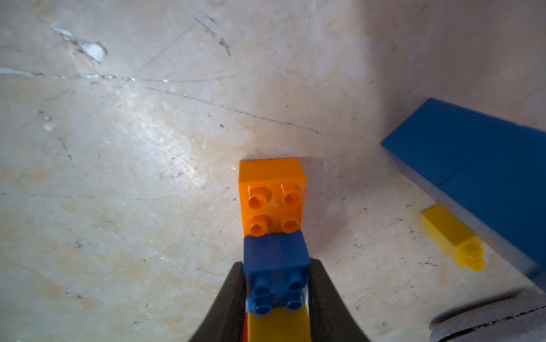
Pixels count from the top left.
Estimate the distance between the camera and the long blue brick located at 472,166. No need to be exact. Answer: 69 mm
How far from the camera would you say the small yellow brick located at 449,234 is? No need to be exact. Answer: 124 mm
What's the distance from my viewpoint to the part-built fork located at 273,195? No need to be exact. Answer: 92 mm
Identify the one closer to the camera: point 381,272 or point 77,48. Answer: Point 77,48
